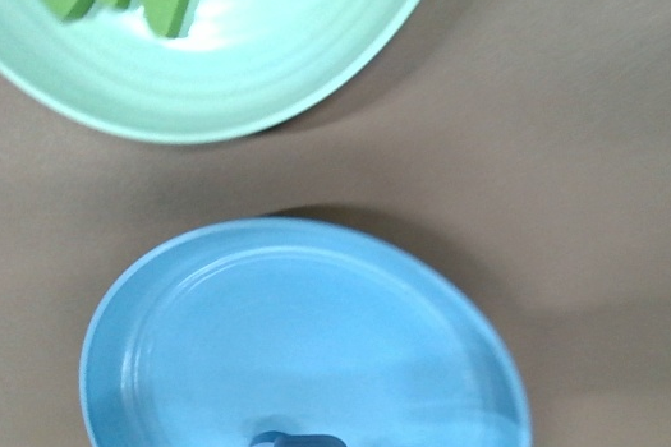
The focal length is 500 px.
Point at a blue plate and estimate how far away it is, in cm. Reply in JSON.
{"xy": [253, 330], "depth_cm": 22.3}
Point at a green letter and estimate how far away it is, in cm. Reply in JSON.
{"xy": [63, 8], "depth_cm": 17.3}
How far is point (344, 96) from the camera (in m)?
0.186
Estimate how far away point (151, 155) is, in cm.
20.6
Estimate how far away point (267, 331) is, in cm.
22.2
